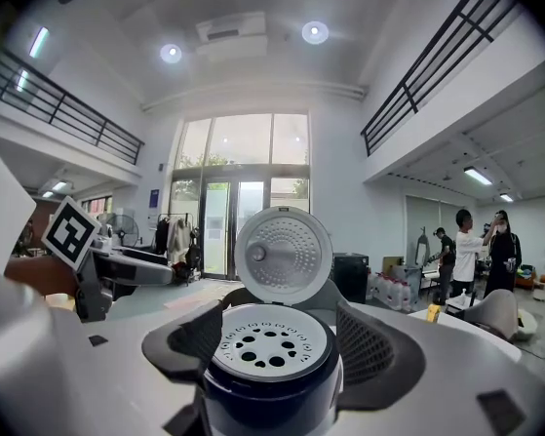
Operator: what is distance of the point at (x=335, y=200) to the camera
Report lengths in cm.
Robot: 337.5 centimetres
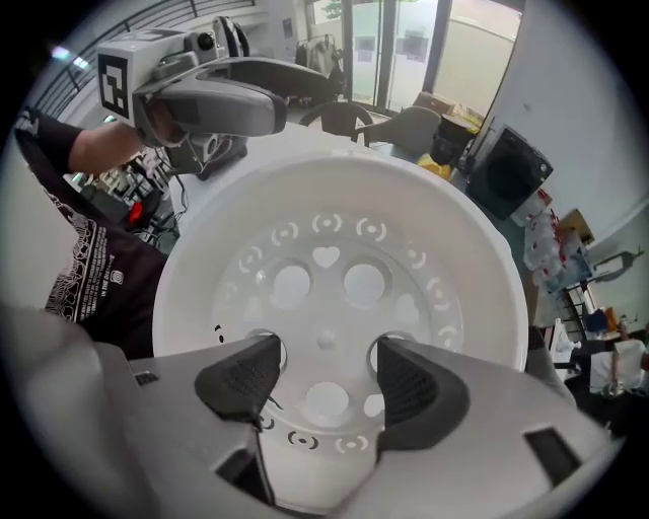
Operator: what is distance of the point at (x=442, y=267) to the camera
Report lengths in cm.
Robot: 25.9 centimetres
